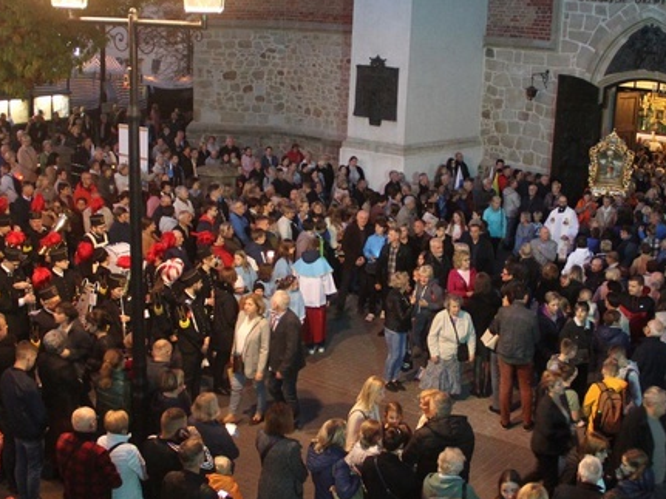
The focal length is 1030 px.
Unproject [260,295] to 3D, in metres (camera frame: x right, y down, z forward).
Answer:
(-0.71, 0.46, 10.15)

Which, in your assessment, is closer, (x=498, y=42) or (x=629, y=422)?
(x=629, y=422)

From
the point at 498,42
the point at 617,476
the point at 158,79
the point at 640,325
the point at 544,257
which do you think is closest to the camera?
the point at 617,476

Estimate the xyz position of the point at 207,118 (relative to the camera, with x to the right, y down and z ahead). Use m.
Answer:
(-2.88, -3.03, 23.87)

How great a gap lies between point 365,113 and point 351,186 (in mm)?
2158

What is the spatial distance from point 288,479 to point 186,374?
367 cm

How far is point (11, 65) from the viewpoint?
21.9 metres

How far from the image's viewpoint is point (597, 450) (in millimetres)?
7144

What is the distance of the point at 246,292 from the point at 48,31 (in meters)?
12.2

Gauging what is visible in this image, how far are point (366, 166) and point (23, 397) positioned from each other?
12.4 metres

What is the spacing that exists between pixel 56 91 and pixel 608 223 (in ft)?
66.0

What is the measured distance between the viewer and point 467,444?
7.70 metres

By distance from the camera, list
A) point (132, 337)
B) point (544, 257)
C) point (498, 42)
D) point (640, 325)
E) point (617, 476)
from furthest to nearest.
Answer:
1. point (498, 42)
2. point (544, 257)
3. point (640, 325)
4. point (132, 337)
5. point (617, 476)

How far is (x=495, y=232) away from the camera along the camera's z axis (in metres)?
16.2

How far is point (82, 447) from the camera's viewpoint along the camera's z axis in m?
6.99

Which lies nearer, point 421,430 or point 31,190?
point 421,430

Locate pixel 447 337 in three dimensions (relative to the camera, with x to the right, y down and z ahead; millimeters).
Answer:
(1139, 877, 10191)

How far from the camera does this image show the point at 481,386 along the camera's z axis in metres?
11.7

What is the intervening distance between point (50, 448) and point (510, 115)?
13.5 m

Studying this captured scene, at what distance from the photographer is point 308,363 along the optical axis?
12.6 metres

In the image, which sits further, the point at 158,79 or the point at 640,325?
the point at 158,79

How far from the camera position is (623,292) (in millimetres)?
11000

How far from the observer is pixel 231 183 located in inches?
724
